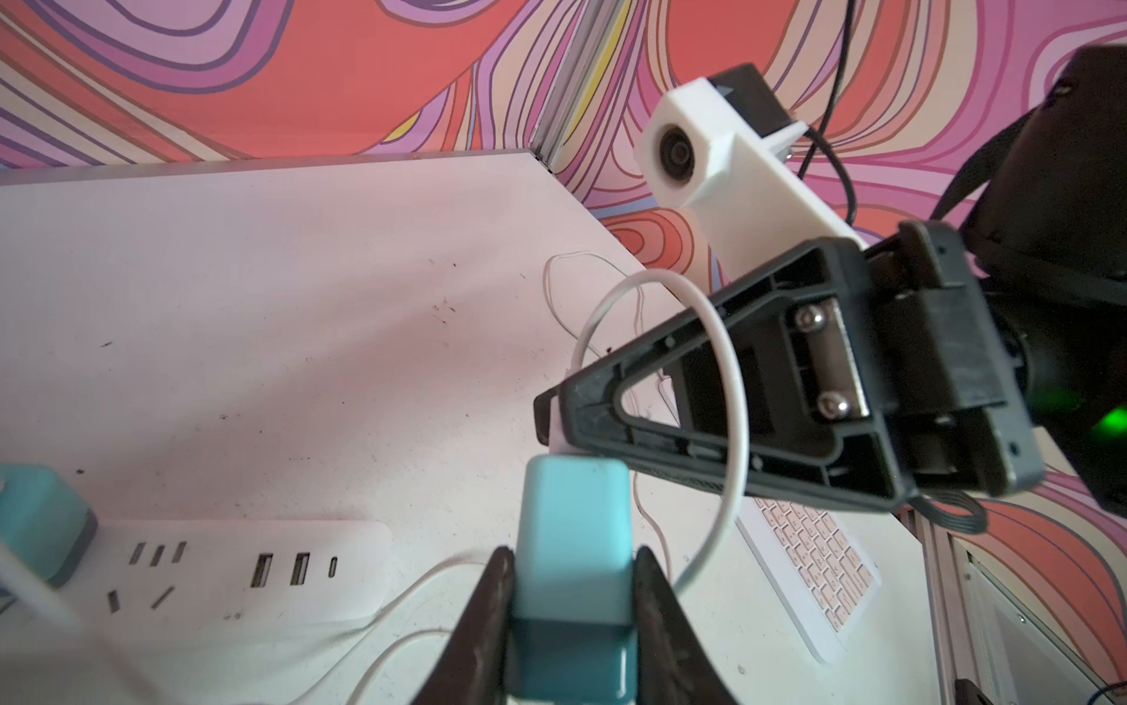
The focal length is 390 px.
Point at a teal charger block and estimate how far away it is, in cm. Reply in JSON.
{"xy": [573, 537], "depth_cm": 8.9}
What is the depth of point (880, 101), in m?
0.407
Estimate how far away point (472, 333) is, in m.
0.334
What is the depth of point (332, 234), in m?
0.326
